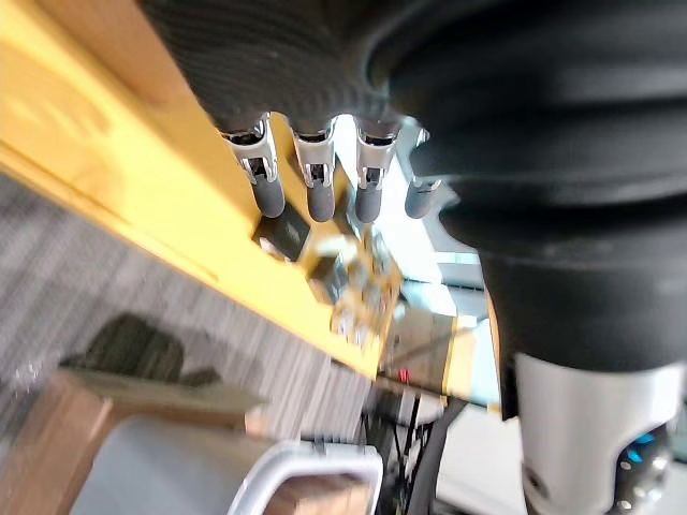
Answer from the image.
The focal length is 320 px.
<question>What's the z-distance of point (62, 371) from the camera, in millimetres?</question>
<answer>538 millimetres</answer>
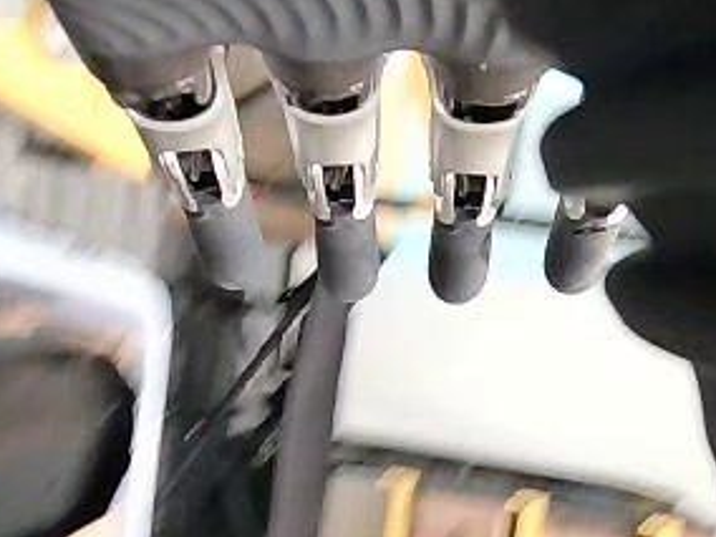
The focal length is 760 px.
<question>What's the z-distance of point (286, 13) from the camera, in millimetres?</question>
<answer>89 millimetres</answer>
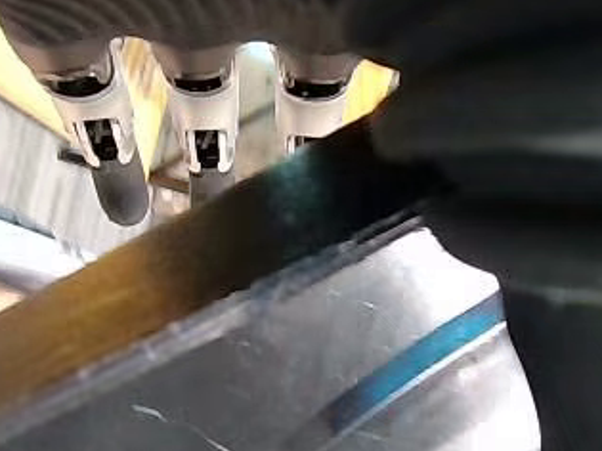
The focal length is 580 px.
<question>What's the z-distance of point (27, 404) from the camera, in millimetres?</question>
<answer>59 millimetres</answer>
